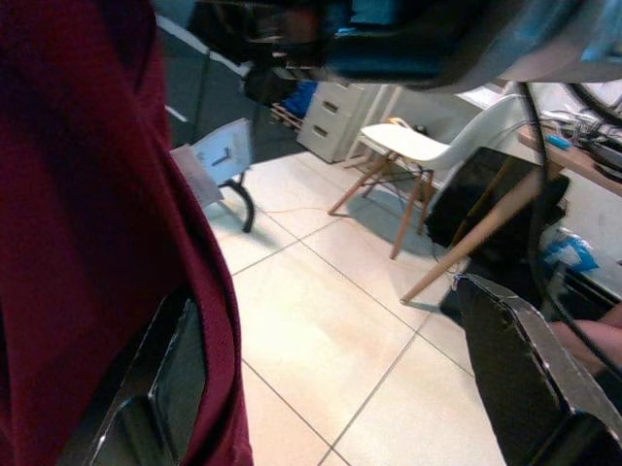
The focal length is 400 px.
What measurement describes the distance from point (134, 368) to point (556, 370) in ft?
0.245

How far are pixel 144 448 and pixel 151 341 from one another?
1.8cm

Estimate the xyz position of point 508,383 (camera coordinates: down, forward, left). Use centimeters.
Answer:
(3.0, 7.8, -3.8)

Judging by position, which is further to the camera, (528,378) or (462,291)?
(462,291)

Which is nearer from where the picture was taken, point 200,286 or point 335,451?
point 200,286

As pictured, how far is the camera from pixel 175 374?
75mm

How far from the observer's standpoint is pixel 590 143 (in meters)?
1.011

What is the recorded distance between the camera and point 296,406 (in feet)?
3.259

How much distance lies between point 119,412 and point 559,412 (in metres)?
0.071

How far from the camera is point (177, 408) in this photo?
2.95 inches

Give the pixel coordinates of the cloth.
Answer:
(88,223)

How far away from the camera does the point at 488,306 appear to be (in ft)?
0.294

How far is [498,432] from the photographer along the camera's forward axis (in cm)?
7.9

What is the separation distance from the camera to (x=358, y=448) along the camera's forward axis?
982mm

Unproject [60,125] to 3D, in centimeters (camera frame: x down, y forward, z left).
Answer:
(-2.2, 8.1, 5.3)

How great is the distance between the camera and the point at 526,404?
0.233 ft

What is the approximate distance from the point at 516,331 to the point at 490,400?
0.63 inches
